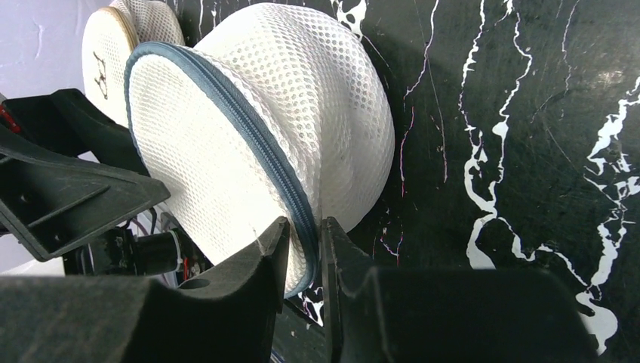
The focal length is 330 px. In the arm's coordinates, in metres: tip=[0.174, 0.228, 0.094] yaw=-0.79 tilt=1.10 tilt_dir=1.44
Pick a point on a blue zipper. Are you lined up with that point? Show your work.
Blue zipper: at (223, 94)
Where the gripper would land if lowered vertically: (303, 223)
Error right in the image ≈ -0.011 m
Error up in the image ≈ 0.056 m
Image right, in the arm's axes = (cos(yaw), sin(yaw)) = (cos(-0.79), sin(-0.79)) = (0.704, -0.710)
Image up, in the arm's axes = (-sin(yaw), cos(yaw)) = (0.710, 0.704)
Move = error right × image right + error up × image up = -0.011 × (0.704, -0.710) + 0.056 × (0.710, 0.704) = (0.032, 0.047) m
New position = tip + move = (0.174, 0.228) + (0.032, 0.047) = (0.206, 0.275) m
Distance to move = √(0.032² + 0.047²) = 0.057 m
Lined up (within 0.02 m)? 0.057 ≥ 0.02, so no
